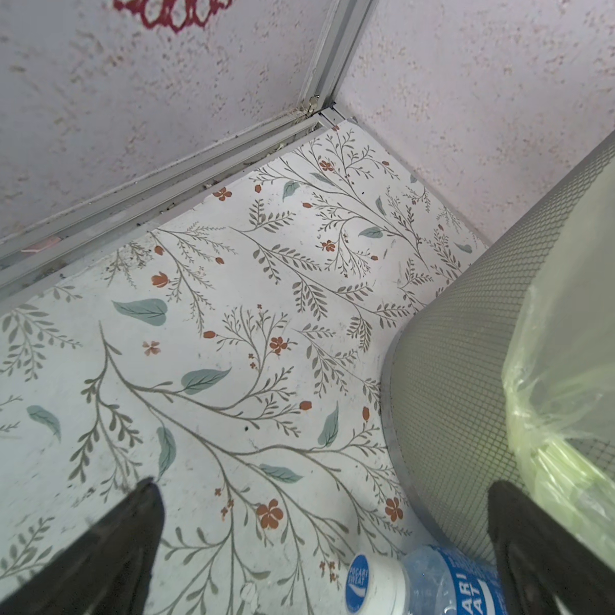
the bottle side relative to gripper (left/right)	Right
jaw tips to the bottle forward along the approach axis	4 centimetres
